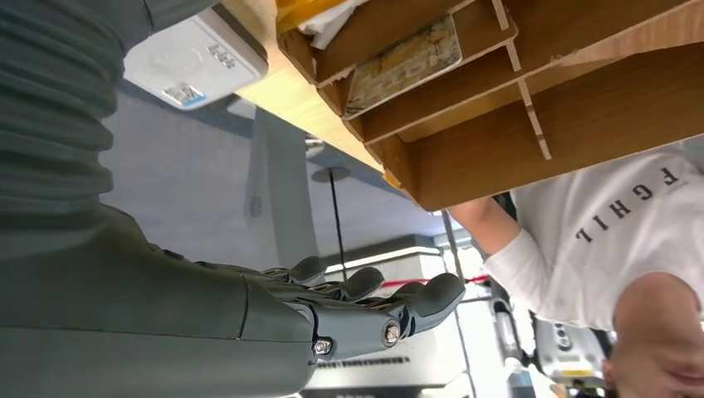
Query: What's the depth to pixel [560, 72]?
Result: 22.7 cm.
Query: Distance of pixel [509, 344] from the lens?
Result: 183.8 cm.
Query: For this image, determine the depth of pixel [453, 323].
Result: 516.9 cm.
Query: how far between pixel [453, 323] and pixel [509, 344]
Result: 354.6 cm.
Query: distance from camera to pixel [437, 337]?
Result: 526.1 cm.
